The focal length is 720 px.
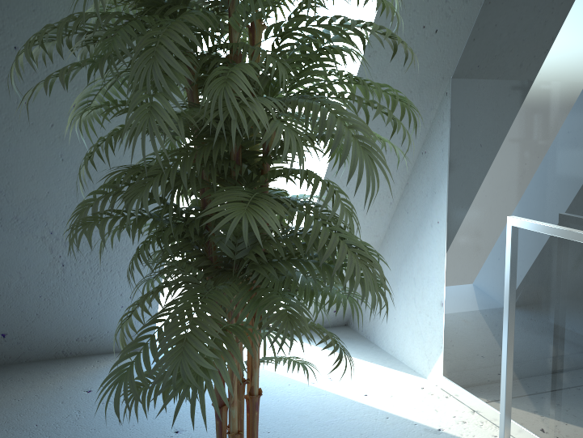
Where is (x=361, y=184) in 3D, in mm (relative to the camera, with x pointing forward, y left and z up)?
(3321, -324, 158)

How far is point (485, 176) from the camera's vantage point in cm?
280

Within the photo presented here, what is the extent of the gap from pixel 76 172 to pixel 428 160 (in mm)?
1503

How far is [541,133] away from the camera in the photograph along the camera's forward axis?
97.5 inches

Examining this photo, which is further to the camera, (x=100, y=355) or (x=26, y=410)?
(x=100, y=355)

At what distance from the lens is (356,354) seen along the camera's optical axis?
3.65m

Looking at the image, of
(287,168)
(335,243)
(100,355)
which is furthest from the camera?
(100,355)

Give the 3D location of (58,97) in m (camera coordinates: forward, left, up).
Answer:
(2.55, 0.82, 0.43)

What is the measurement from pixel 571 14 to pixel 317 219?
1275mm

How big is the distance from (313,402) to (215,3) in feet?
5.92

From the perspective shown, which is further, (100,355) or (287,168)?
(100,355)

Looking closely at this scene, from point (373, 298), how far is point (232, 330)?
327 mm

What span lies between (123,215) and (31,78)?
1021 mm

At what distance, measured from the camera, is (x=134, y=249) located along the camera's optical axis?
321cm

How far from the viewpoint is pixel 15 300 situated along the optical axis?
127 inches

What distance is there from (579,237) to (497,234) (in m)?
0.60

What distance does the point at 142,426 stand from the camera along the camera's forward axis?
2.85 meters

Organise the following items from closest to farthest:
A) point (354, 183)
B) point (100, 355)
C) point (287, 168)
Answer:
point (287, 168) < point (354, 183) < point (100, 355)

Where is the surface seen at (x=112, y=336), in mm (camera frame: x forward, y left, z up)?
(3607, 881, -578)

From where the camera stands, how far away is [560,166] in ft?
7.85

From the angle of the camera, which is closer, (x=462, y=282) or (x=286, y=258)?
(x=286, y=258)

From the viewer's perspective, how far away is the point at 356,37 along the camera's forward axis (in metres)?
2.83

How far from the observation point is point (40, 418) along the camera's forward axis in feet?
9.58
